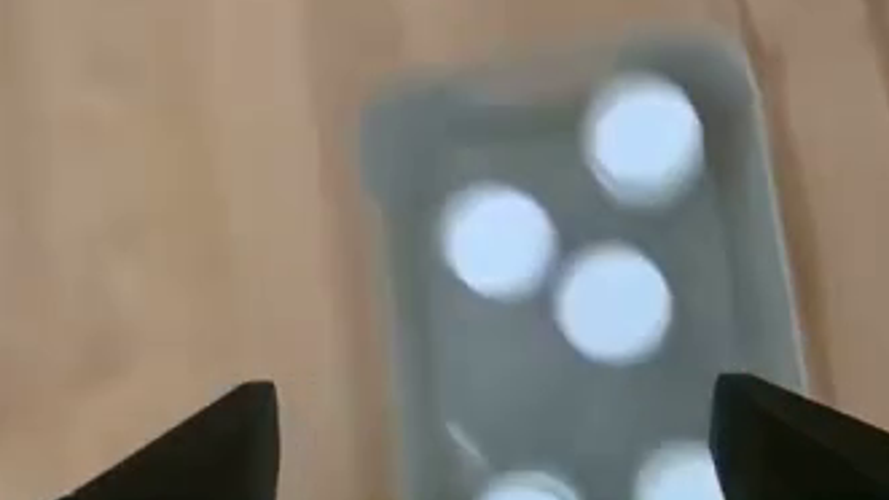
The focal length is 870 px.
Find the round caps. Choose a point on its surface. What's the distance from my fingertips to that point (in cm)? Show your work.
Where the fingertips would meet: at (490, 405), depth ≈ 11.0 cm
Round caps: at (613, 299), depth ≈ 28.6 cm
Forward = object depth − fingertip depth = 28.6 − 11.0 = 17.6 cm
Right of the fingertips ≈ 5.7 cm
Down from the fingertips ≈ -0.4 cm
Total distance = √(forward² + right² + down²) = √(17.6² + 5.7² + (-0.4)²) = 18.5 cm
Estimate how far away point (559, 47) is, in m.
0.369
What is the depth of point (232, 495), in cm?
8.5
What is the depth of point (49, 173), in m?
0.418
